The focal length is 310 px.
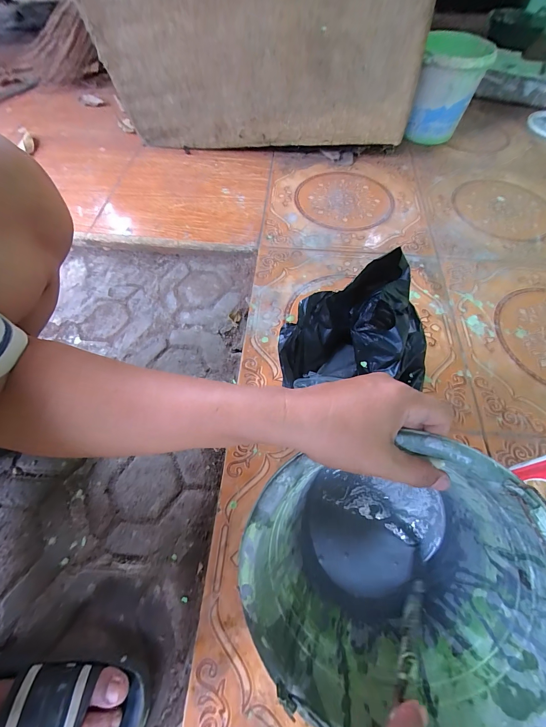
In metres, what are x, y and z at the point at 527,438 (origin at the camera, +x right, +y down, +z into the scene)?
(0.399, 0.118, 0.481)

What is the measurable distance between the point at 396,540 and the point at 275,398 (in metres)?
0.286

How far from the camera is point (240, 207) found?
768 mm

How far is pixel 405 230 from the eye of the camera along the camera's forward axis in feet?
2.374

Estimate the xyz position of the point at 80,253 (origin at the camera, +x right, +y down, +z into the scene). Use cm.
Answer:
(-45.5, -26.0, 72.2)

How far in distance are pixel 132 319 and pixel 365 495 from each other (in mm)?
535

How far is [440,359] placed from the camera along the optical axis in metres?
0.551

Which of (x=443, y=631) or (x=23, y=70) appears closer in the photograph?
(x=443, y=631)

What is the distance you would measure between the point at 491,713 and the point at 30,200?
545mm

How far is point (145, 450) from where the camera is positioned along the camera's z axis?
0.247m

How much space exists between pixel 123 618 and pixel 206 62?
3.744ft

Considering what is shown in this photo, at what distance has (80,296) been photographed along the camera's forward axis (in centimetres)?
65.4

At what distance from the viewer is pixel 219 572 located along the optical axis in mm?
395

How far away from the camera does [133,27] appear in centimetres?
68.4

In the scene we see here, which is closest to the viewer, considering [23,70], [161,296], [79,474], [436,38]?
[79,474]

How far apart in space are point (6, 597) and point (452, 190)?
119.6 cm

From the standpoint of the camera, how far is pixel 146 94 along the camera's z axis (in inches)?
31.22

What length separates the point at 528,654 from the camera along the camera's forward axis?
0.768ft

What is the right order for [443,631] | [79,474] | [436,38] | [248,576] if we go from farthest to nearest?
[436,38] → [79,474] → [443,631] → [248,576]

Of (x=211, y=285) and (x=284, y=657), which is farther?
(x=211, y=285)

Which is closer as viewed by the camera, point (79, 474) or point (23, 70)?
point (79, 474)

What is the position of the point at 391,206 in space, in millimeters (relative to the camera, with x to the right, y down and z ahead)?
(295, -391, 763)

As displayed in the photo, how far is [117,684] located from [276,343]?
486 millimetres
